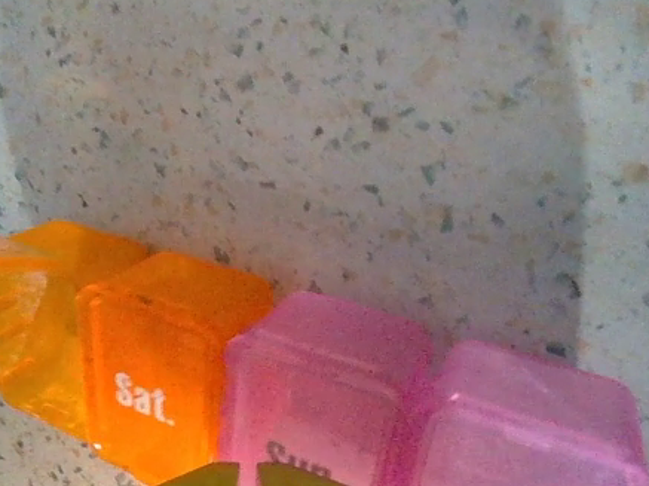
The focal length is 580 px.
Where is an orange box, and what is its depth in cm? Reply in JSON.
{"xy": [159, 324], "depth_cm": 9.7}
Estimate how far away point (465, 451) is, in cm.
7.8
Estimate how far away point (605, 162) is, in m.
0.09
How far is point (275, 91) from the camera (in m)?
0.11
